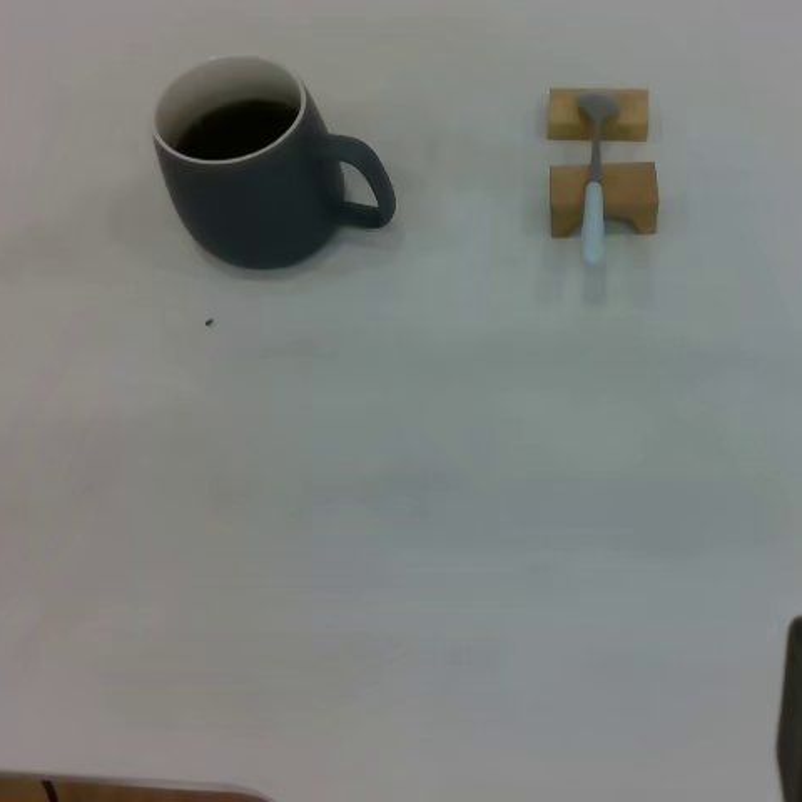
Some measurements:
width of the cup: 8.8 cm
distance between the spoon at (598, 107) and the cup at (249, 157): 21.4 cm
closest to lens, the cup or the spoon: the cup
